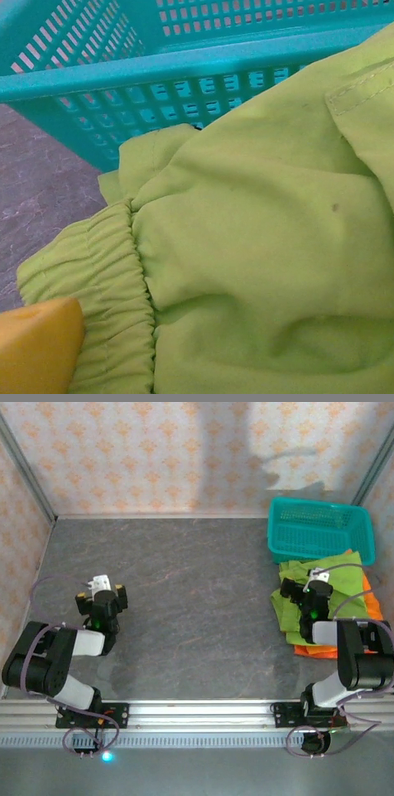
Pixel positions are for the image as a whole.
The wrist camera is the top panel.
Determine the lateral and vertical displacement of the end effector required to align it with the lime-green cloth located at (266, 246) in the gripper frame. Answer in cm. Right: 0.5 centimetres, up: 2.3 centimetres.
What's the end-effector-frame vertical offset between the gripper's line and the gathered elastic waist located at (92, 274)? Answer in cm. Up: 0.9 centimetres.
What's the approach-axis offset to the gathered elastic waist located at (92, 274) from the fingertips? Answer in cm. 0.7 centimetres.
